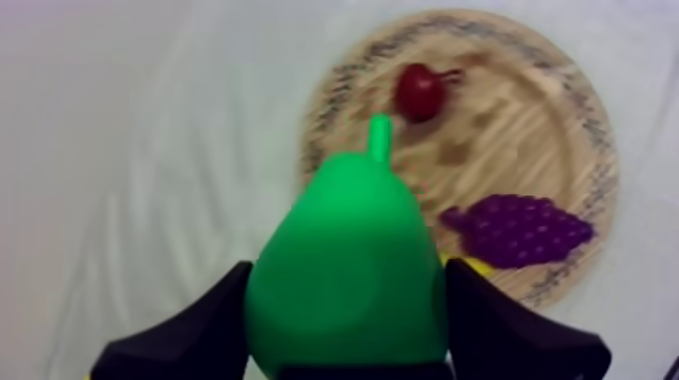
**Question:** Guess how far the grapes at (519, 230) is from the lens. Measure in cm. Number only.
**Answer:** 31.1

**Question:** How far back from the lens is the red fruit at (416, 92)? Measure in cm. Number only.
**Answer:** 34.3

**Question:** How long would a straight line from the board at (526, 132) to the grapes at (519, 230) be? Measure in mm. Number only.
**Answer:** 107

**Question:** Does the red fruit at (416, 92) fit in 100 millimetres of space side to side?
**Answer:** yes

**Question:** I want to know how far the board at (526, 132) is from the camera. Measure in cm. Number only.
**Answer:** 35.4

